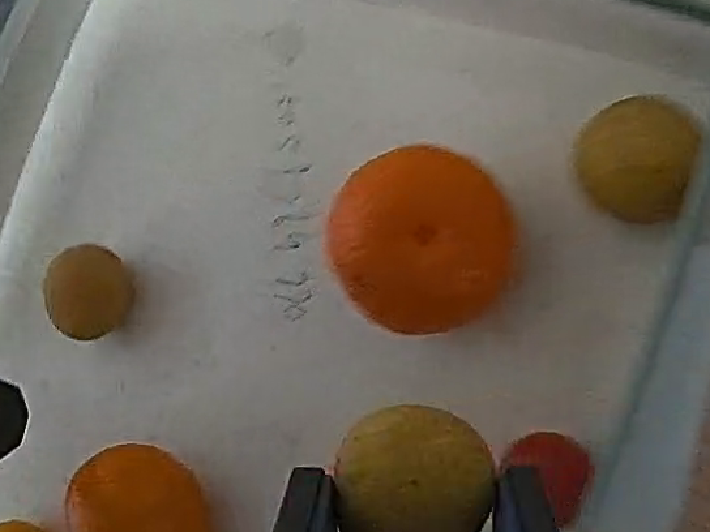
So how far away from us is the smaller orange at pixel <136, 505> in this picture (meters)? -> About 0.174 m.
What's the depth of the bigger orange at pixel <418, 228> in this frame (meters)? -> About 0.157 m.
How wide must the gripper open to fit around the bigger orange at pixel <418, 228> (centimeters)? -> About 3.7 cm.
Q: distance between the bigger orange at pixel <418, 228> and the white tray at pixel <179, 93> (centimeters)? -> About 10.3 cm.
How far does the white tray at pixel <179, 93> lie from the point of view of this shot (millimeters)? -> About 220 mm.
